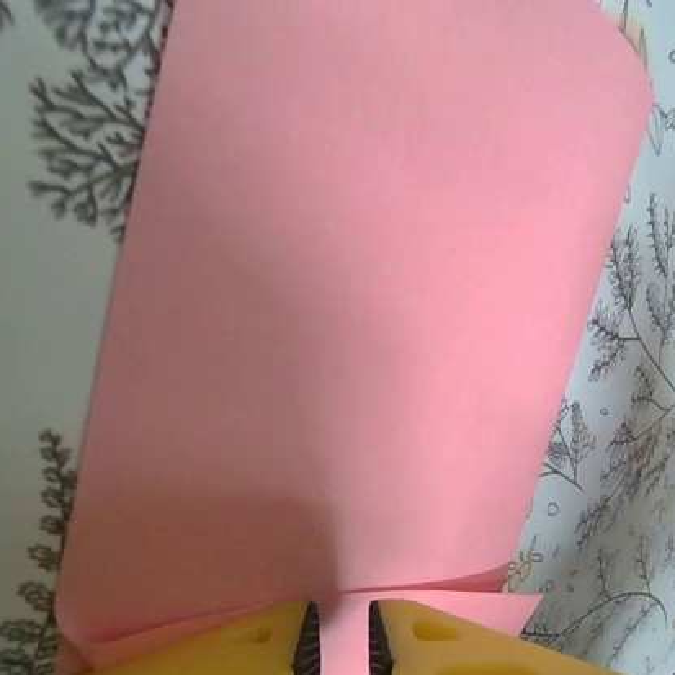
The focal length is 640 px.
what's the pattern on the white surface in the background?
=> It has dark line drawings of branches and leafy plants.
Measured only along the gripper's pointing direction, how far away from the fingertips is the paper at 348,329? Use centimetres. A rough figure will do. Answer in JSON.
=> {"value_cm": 1}
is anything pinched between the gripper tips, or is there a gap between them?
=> there's a gap between them
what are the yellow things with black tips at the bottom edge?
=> the gripper's fingers
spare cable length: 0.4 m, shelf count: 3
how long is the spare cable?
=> The spare cable is 0.4 m long.
